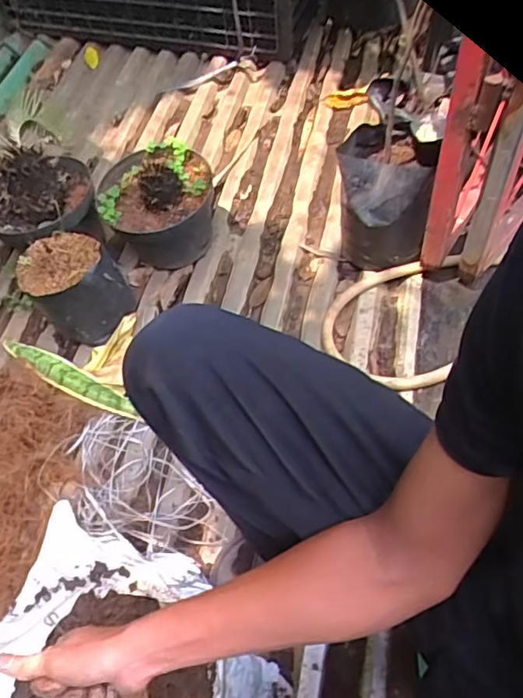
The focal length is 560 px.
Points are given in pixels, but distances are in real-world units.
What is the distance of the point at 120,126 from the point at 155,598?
1.114m

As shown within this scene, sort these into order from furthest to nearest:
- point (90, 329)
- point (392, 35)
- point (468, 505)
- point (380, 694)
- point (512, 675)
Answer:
point (392, 35)
point (90, 329)
point (380, 694)
point (512, 675)
point (468, 505)

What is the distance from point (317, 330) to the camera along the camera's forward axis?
0.971 m

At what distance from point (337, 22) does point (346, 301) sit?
86.6cm

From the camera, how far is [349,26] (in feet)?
4.562

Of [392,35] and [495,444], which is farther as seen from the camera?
[392,35]

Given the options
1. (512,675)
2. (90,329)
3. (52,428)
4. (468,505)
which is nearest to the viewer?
(468,505)

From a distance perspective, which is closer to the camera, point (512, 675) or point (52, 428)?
point (512, 675)

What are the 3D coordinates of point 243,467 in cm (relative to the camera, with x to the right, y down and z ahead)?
(-1.5, 9.9, 47.0)

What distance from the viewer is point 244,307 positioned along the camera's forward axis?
103.9 centimetres

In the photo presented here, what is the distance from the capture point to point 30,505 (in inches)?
33.40

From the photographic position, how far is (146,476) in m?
0.865

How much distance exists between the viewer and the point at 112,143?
1.348 metres

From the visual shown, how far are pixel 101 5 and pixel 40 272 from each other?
3.318ft

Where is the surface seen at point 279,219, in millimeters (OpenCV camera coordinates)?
(36, -266, 1143)

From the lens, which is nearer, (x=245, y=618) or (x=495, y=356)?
(x=495, y=356)

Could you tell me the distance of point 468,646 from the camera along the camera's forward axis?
1.588ft

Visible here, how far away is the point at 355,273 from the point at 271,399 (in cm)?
63.7

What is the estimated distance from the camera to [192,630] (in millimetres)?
500

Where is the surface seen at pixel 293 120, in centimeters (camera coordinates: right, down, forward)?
(7.3, -52.7, 128.4)

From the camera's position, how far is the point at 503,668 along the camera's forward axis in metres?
0.445

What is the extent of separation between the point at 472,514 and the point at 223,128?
1.154 meters

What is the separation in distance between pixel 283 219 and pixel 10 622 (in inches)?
33.08
